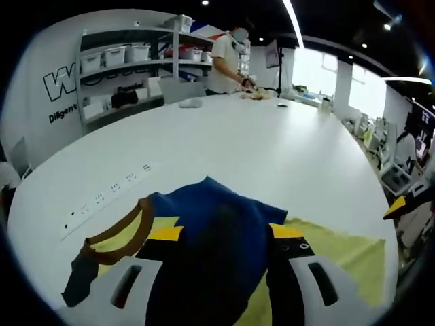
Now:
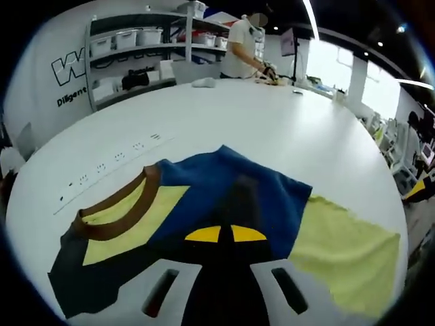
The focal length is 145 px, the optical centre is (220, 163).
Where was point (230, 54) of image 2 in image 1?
[214, 70]
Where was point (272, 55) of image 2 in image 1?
[258, 67]
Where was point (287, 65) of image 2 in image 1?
[272, 77]
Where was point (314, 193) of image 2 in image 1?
[289, 216]
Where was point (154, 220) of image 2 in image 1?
hidden
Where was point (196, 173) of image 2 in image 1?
[184, 205]
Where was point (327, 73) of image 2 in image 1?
[313, 79]
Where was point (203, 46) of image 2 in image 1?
[190, 62]
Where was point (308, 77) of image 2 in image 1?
[293, 86]
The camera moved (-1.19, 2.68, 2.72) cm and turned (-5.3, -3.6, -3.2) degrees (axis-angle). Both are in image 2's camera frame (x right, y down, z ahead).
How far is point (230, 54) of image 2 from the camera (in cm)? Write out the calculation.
Same point in image 1: (214, 70)
Lens distortion: too large to triangulate
Depth ≈ 111.1 cm
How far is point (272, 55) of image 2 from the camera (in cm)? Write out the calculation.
Same point in image 1: (258, 67)
Lens distortion: too large to triangulate
Depth ≈ 379.4 cm
